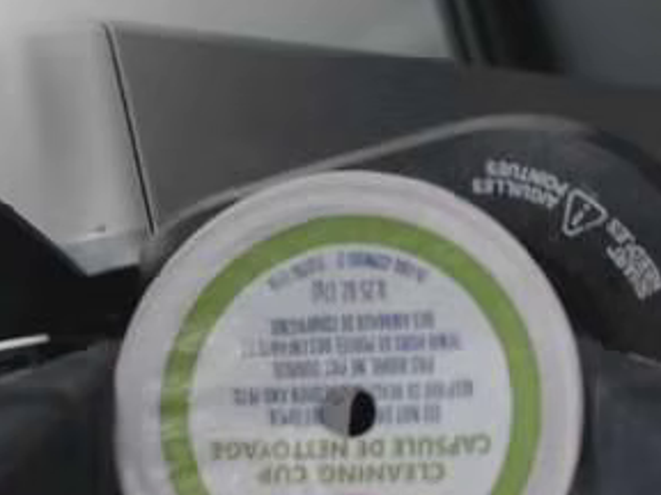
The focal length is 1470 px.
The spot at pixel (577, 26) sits 23.0 in from the camera.
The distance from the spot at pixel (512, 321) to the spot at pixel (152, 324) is 1.1 in.
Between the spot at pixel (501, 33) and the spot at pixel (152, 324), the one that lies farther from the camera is the spot at pixel (501, 33).
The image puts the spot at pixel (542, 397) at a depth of 4.5 in.
